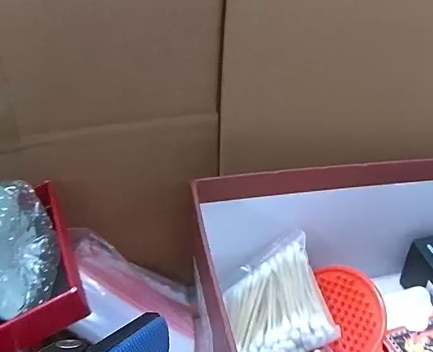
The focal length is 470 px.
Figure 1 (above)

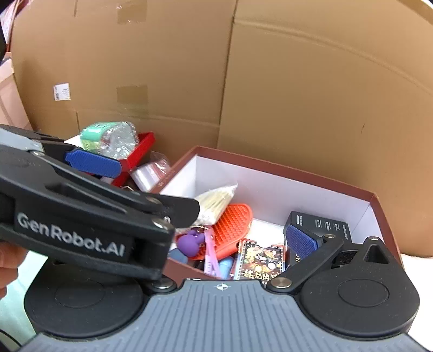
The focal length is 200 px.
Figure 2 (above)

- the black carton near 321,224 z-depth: 26.2 centimeters
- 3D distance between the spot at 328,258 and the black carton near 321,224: 22.1 centimeters
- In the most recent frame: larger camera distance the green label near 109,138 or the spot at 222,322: the green label near 109,138
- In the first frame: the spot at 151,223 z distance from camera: 32.3 centimeters
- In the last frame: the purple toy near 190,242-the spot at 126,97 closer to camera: the purple toy near 190,242
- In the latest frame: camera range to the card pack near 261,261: 21.8 centimeters
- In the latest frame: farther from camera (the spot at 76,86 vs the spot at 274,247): the spot at 76,86
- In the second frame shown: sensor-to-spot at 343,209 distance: 26.4 centimeters
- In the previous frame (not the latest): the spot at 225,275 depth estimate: 31.3 centimeters
